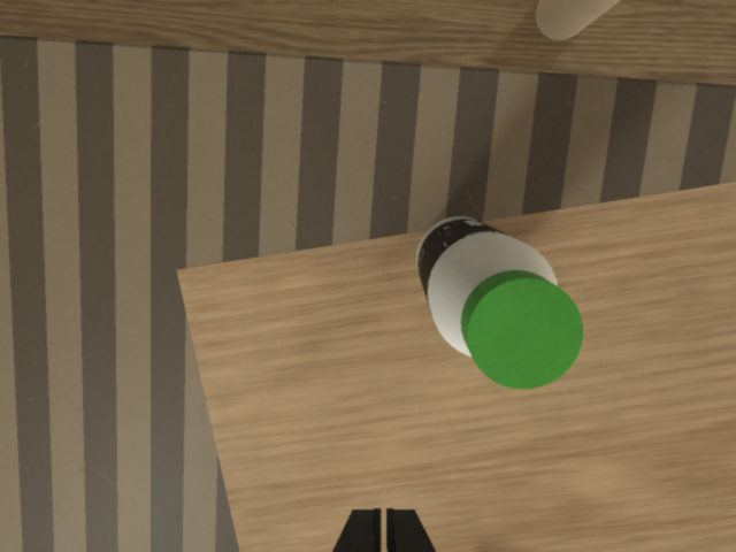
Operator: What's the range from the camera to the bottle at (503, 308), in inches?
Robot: 5.6 inches
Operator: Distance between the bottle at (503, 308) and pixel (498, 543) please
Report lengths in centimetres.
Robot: 21.8 centimetres
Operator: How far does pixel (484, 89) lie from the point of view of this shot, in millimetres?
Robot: 262 millimetres
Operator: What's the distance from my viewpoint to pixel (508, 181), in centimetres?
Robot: 27.0 centimetres
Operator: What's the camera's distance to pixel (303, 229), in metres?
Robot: 0.277 metres
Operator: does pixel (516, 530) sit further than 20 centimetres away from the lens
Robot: yes
